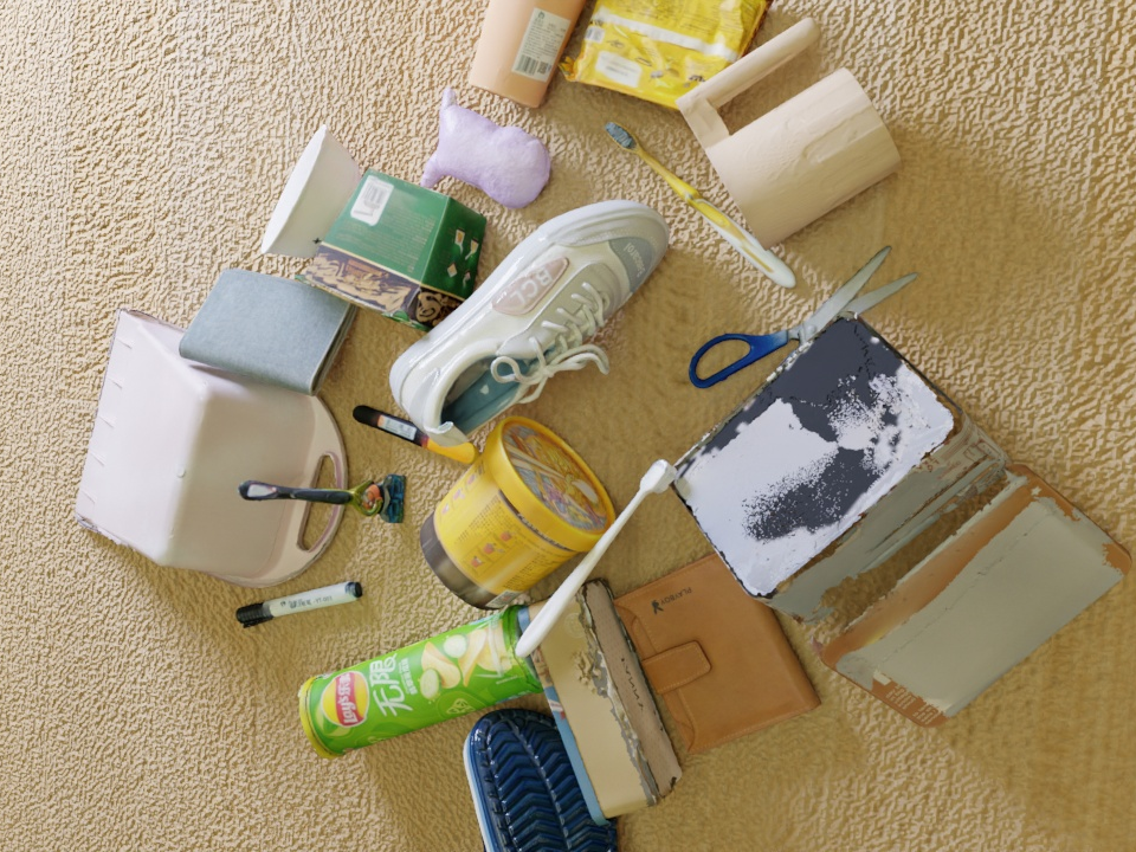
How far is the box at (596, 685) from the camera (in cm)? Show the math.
Opposite edges: (571, 600), (651, 805)
Real span ~ 16.6 cm
Apparent span = sqrt((651 - 571)**2 + (805 - 600)**2) = 220 px
Focal length ~ 1090 px
Depth = focal length * real span / apparent span = 1090 * 16.6 / 220 = 82.2 cm
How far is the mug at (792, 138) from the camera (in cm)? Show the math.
Opposite edges: (737, 60), (832, 210)
Real span ~ 12.3 cm
Apparent span = sqrt((832 - 737)**2 + (210 - 60)**2) = 178 px
Depth = focal length * real span / apparent span = 1090 * 12.3 / 178 = 75.3 cm
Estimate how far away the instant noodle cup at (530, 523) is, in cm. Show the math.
Opposite edges: (573, 449), (455, 595)
Real span ~ 14.4 cm
Apparent span = sqrt((573 - 455)**2 + (595 - 449)**2) = 188 px
Depth = focal length * real span / apparent span = 1090 * 14.4 / 188 = 83.5 cm
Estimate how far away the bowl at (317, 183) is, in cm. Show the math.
Opposite edges: (333, 135), (263, 253)
Real span ~ 11.6 cm
Apparent span = sqrt((333 - 263)**2 + (253 - 135)**2) = 137 px
Depth = focal length * real span / apparent span = 1090 * 11.6 / 137 = 92.3 cm
